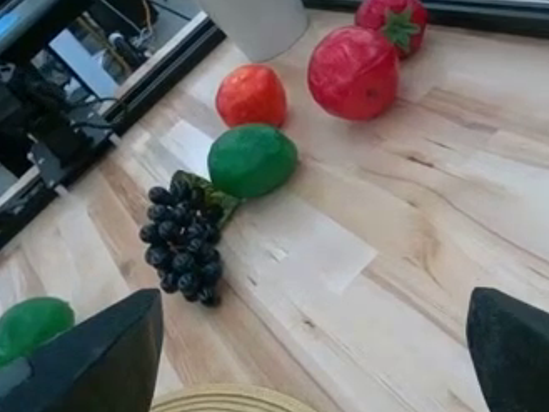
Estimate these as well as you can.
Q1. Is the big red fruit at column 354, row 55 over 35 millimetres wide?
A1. yes

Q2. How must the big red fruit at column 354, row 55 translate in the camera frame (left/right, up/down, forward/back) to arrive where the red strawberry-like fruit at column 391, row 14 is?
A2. right: 40 millimetres, up: 50 millimetres and forward: 37 millimetres

